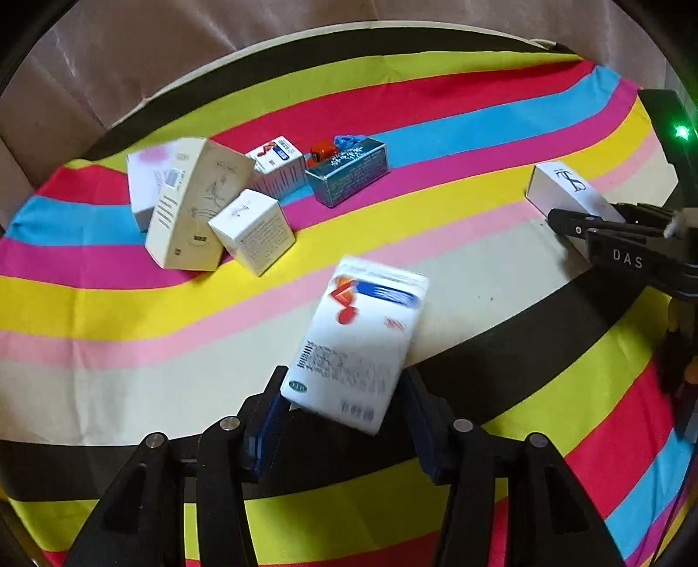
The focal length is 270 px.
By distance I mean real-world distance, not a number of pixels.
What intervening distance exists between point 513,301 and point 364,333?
105 mm

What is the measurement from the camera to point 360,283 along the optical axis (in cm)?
11.7

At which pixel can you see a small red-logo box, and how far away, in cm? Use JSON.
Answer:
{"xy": [279, 163], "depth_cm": 20.3}

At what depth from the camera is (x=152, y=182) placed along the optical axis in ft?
0.611

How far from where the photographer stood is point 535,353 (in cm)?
12.3

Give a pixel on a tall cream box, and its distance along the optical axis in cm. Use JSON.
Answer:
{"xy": [196, 214], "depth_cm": 16.5}

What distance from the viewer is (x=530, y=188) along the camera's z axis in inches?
6.89

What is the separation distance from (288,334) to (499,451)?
0.131m

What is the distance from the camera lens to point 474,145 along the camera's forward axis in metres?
0.233

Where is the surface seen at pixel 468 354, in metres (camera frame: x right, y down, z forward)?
(0.068, 0.030, 0.133)

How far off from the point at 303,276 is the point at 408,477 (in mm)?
140

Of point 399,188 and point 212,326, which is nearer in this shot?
point 212,326

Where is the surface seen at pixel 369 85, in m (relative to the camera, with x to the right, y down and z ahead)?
(0.029, -0.252, 0.242)

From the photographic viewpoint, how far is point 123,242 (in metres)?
0.181

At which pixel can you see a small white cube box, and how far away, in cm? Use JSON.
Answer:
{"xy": [253, 230], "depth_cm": 16.7}

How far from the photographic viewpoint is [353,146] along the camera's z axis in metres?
0.209

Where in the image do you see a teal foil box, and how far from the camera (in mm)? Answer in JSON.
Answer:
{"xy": [349, 174], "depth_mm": 203}

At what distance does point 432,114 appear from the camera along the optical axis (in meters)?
0.257

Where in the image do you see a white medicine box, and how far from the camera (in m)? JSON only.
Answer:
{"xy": [358, 340], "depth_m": 0.104}

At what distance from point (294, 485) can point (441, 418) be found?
0.293ft

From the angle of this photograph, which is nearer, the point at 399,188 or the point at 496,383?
the point at 496,383

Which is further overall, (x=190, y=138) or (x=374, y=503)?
(x=190, y=138)
